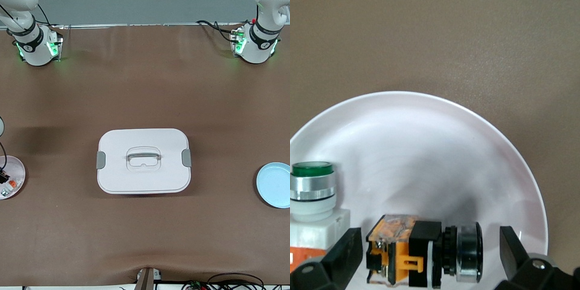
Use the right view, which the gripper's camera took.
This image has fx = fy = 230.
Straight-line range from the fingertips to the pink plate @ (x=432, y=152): 2.2 inches.
